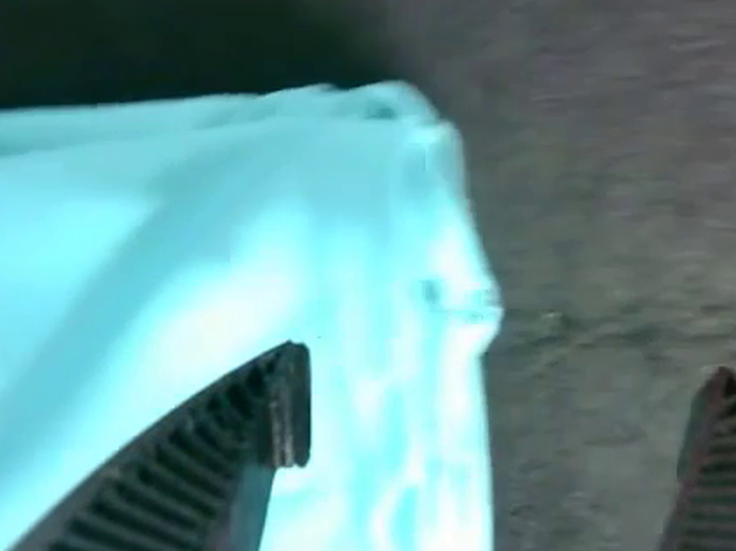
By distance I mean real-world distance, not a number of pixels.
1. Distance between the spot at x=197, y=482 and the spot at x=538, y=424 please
Approx. 12.7 centimetres
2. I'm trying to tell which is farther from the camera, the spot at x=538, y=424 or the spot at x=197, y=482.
The spot at x=538, y=424
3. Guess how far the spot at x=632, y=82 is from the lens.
Approx. 17.8 centimetres
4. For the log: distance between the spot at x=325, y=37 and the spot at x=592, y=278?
Approx. 8.6 centimetres
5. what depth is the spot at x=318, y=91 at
Approx. 18.0 centimetres
